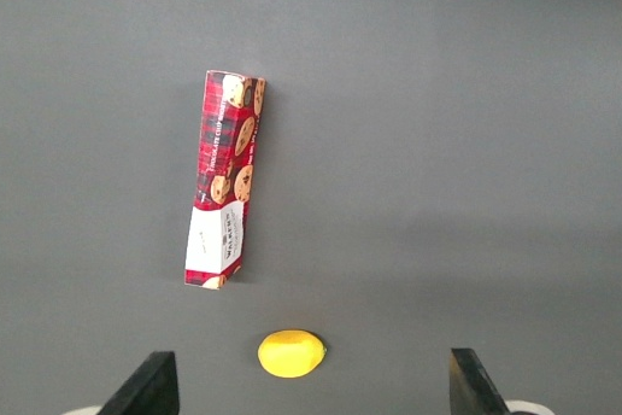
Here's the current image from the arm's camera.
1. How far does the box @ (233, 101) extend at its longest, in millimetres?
Around 227 millimetres.
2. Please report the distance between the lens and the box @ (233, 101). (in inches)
Around 18.4 inches.
